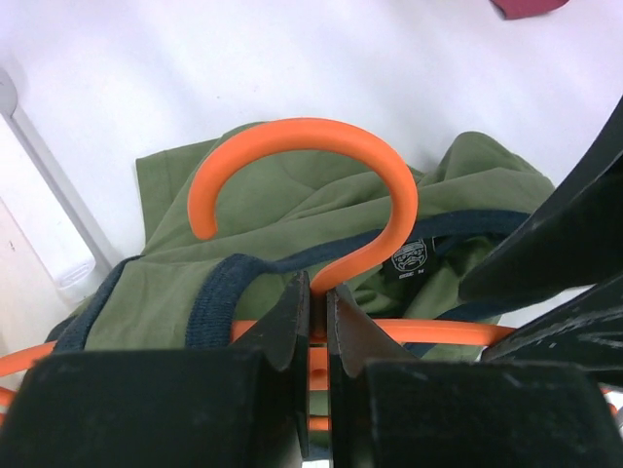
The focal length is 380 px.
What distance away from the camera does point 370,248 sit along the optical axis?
111 millimetres

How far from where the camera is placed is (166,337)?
0.139 m

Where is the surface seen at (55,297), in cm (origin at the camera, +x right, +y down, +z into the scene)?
(-18.4, 4.5, 26.6)

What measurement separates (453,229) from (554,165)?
0.181m

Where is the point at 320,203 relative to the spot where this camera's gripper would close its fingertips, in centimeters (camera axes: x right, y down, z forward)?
(0.2, -4.0, 10.6)

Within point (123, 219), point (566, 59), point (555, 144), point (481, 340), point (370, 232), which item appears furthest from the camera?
point (566, 59)

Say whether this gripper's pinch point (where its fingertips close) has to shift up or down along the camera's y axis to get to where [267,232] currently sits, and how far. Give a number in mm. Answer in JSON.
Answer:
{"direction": "up", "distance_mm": 20}

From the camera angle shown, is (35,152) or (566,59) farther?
(566,59)

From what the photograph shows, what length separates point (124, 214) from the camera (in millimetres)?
285

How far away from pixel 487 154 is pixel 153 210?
0.250 m

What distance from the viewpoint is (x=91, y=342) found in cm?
14.2

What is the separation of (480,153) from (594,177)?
0.468 ft

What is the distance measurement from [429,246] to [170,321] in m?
0.172

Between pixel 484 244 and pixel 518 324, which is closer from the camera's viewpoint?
pixel 484 244

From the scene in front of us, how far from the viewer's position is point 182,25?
0.328 metres

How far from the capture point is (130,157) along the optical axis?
29.6cm

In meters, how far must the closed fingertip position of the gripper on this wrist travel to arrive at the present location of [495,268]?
0.082

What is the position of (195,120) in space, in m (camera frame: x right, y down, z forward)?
(-0.099, -0.093, 0.309)

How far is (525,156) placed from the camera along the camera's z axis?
339mm

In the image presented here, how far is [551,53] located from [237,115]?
313 millimetres

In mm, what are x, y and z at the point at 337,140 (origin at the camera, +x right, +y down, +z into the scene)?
(4, -19, 78)

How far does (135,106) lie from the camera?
0.306 meters

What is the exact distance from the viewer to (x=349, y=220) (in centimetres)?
23.3

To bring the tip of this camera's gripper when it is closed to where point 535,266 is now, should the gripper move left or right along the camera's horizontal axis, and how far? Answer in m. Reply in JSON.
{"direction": "right", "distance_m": 0.096}

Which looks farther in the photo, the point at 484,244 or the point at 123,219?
the point at 123,219

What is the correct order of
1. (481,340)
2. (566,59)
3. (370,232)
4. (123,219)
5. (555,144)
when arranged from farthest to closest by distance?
(566,59) → (555,144) → (123,219) → (370,232) → (481,340)

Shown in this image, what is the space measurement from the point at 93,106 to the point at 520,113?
370mm
